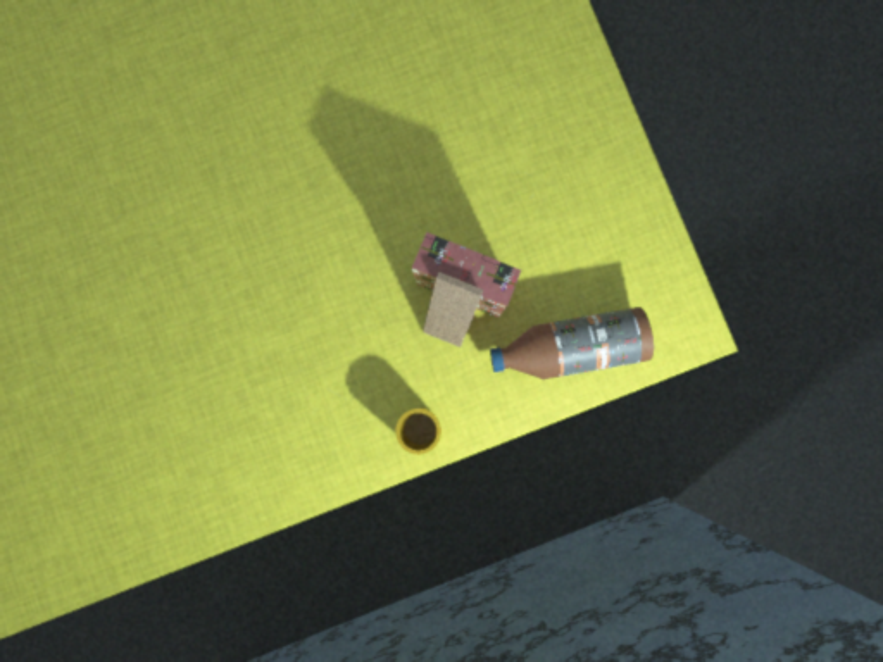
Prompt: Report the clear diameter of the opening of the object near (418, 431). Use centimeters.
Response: 4.4 cm

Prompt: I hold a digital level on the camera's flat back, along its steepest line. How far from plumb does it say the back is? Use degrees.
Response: 85 degrees

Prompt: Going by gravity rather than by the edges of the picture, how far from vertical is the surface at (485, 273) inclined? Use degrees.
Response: 90 degrees

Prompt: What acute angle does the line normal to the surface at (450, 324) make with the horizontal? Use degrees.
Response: 20 degrees

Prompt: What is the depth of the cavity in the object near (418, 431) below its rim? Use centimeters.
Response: 6.5 cm

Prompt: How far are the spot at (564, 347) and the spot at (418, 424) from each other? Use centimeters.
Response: 21.1 cm

